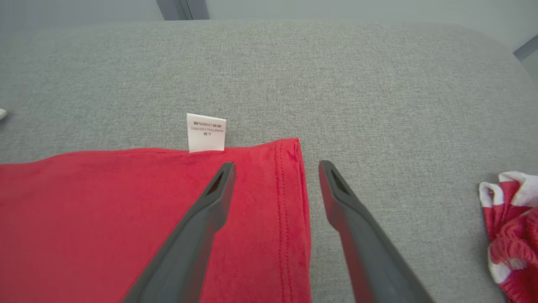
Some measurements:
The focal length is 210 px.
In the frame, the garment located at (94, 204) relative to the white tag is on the left.
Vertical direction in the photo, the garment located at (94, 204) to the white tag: up.
